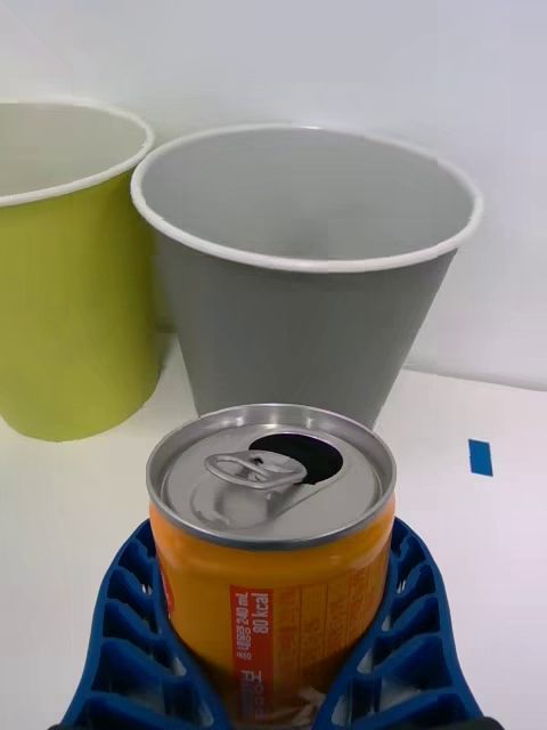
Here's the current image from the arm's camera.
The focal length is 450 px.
gray bin in view: yes
nearer item, the point at x=511, y=388 vs the point at x=431, y=90: the point at x=431, y=90
